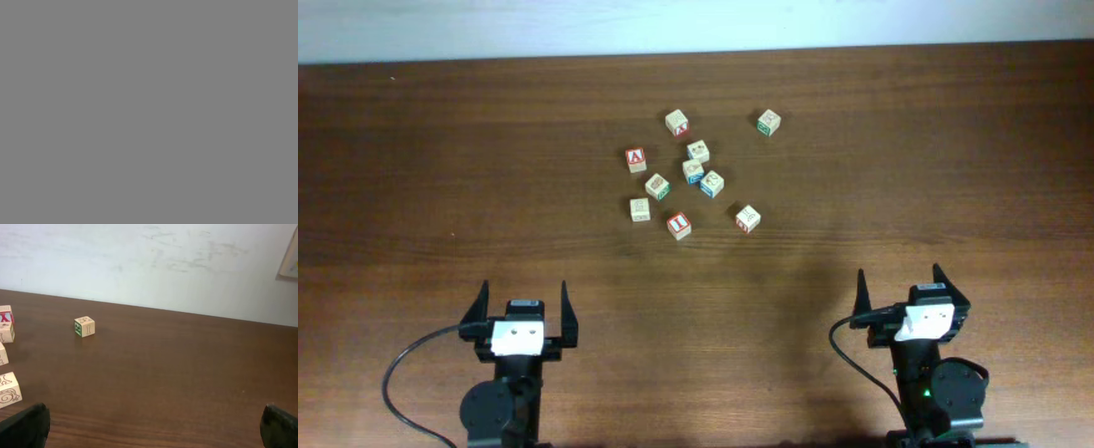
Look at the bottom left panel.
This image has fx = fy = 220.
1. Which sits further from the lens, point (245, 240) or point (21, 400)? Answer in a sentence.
It would be point (245, 240).
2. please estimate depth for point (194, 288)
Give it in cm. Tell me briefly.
About 60.0cm.
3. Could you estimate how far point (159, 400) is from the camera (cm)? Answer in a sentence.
It's 32.6cm away.
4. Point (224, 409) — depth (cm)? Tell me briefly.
32.8cm, roughly.
